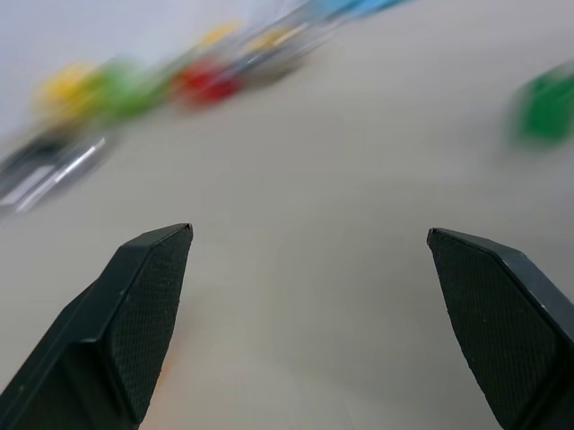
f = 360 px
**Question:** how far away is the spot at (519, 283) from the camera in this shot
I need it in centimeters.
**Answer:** 6.6 cm

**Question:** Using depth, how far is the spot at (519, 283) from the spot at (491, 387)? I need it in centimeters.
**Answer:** 2.3 cm

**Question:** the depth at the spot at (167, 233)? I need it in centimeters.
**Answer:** 8.6 cm

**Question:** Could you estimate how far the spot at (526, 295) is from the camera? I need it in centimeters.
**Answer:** 6.4 cm

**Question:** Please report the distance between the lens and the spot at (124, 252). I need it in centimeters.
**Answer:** 7.4 cm

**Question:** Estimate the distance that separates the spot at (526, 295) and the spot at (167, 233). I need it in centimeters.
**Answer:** 7.7 cm

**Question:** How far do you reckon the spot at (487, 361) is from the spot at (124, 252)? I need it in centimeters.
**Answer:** 8.0 cm

